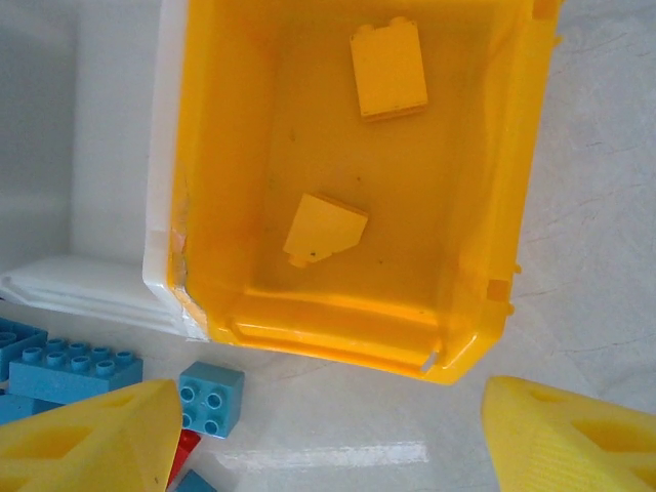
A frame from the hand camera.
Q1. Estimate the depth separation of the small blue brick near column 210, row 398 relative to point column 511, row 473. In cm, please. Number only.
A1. 14.0

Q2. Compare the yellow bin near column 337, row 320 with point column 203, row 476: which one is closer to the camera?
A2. yellow bin near column 337, row 320

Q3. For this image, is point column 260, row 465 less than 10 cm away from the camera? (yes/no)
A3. no

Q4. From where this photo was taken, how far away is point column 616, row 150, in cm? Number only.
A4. 19.1

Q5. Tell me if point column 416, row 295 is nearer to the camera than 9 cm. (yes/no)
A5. no

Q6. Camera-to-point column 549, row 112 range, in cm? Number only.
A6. 19.5

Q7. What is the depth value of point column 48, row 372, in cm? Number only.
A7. 22.3

